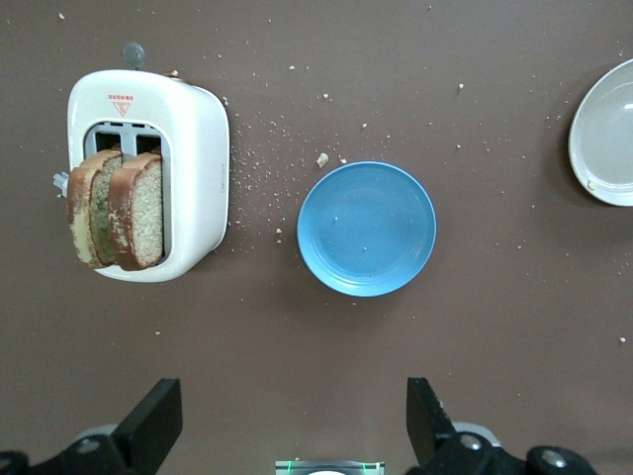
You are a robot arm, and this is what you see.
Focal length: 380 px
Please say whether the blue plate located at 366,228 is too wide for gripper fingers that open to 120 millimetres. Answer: yes
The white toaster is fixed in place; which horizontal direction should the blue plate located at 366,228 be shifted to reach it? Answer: left
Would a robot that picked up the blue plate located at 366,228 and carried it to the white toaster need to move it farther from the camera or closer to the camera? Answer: closer
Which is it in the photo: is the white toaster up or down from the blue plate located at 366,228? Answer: up
